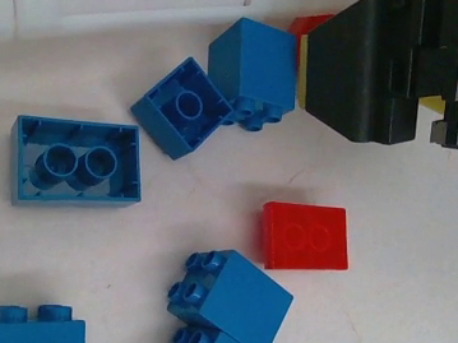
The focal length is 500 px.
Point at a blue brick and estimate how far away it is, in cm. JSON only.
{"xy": [226, 295], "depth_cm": 20.9}
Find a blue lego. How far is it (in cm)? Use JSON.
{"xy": [184, 109], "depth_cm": 22.8}
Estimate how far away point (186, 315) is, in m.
0.22
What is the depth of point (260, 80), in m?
0.23
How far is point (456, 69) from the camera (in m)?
0.18
